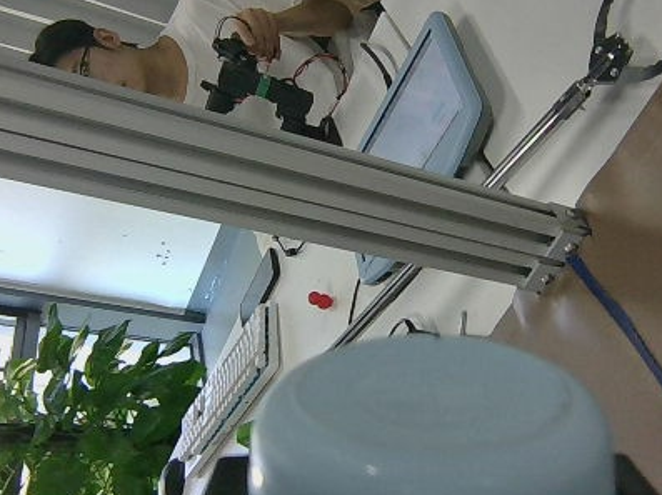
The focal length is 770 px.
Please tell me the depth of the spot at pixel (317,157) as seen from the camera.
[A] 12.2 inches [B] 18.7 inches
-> B
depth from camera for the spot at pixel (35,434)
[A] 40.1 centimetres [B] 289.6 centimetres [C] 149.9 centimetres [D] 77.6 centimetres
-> B
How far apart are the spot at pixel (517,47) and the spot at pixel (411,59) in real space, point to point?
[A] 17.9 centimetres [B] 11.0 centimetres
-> A
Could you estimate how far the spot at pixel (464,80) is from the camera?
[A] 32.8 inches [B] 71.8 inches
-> A
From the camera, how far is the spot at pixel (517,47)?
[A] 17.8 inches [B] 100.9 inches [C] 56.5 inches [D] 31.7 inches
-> D
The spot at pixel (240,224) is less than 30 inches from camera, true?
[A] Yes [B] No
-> A
